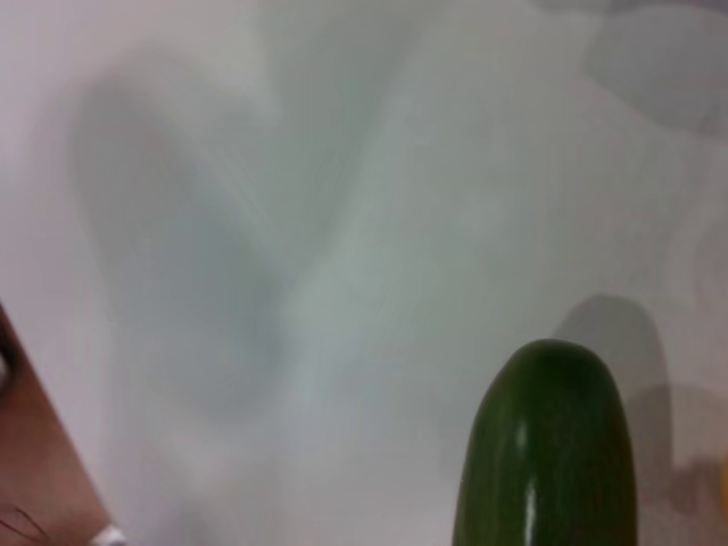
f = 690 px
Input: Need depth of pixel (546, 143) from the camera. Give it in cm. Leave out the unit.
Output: 24.8
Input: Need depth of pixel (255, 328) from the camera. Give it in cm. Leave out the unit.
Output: 28.7
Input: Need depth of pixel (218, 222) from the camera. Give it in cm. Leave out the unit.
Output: 29.7
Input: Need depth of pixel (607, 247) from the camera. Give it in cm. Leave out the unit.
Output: 23.7
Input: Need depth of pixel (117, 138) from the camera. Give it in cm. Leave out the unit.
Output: 32.0
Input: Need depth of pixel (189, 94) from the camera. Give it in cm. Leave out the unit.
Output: 30.7
